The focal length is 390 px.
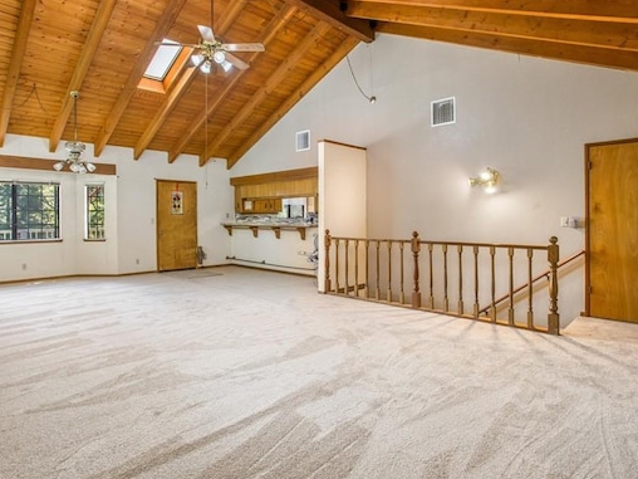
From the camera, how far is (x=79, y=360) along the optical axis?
351 centimetres

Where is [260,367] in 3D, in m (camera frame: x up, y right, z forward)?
(-1.08, -0.49, 3.29)

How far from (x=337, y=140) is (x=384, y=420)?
20.2 ft

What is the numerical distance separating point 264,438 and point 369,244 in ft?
17.3

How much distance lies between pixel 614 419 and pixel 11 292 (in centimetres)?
849

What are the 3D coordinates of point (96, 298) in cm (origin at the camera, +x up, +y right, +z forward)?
(-95, -361, 625)

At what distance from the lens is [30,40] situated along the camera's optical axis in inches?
219

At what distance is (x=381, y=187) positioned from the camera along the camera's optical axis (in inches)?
277

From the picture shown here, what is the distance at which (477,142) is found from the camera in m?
5.78

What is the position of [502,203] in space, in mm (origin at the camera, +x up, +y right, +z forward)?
(528, 2653, 5578)

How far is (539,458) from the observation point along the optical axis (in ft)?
6.79

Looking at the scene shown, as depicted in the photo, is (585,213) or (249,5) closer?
(585,213)

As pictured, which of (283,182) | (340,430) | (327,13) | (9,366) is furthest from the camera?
(283,182)

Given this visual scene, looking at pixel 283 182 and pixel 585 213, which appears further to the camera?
pixel 283 182

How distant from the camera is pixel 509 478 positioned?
1914mm

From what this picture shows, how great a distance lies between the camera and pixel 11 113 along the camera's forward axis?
22.7ft

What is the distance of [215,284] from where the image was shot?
7502 mm

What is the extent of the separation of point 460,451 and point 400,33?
6.55 metres

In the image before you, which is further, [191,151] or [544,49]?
[191,151]

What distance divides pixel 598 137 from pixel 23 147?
9763mm

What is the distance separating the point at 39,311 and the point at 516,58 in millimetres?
7525

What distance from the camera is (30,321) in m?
4.87

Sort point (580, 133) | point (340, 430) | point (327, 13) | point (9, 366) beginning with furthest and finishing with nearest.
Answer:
point (327, 13)
point (580, 133)
point (9, 366)
point (340, 430)
